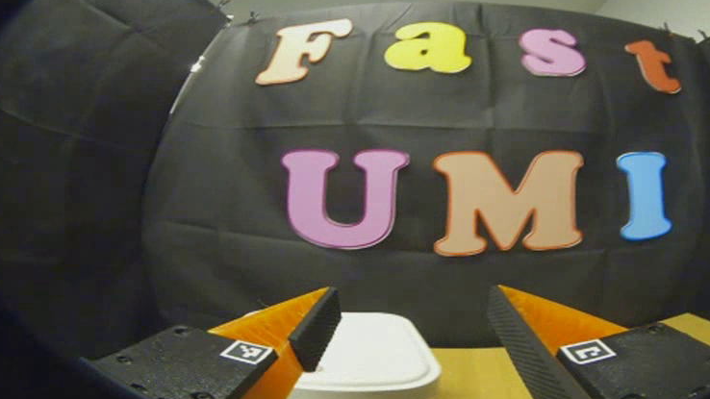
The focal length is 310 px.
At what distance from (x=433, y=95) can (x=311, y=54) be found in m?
0.418

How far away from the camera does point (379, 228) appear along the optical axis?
689 millimetres

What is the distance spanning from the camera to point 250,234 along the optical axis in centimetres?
75.7

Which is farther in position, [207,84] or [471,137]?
[207,84]

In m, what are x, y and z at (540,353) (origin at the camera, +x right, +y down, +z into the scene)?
(0.055, 0.059, 0.072)

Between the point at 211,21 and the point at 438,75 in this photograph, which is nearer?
the point at 438,75

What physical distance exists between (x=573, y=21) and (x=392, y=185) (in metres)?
0.841

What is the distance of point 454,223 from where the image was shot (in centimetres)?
64.1

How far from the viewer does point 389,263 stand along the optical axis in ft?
2.245

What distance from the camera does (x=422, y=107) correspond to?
68.5 centimetres

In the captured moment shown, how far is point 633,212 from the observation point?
1.568 ft

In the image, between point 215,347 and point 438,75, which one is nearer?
point 215,347

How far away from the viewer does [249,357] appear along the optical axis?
7.9 cm

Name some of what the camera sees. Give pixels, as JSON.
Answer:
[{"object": "white plastic lidded bin", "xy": [367, 381]}]

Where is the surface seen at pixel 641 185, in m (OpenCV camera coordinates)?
(0.654, -0.015, 0.470)

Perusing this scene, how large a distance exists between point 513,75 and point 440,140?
0.298 m

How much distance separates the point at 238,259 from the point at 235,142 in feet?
1.171

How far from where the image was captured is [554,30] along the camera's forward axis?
2.054 feet
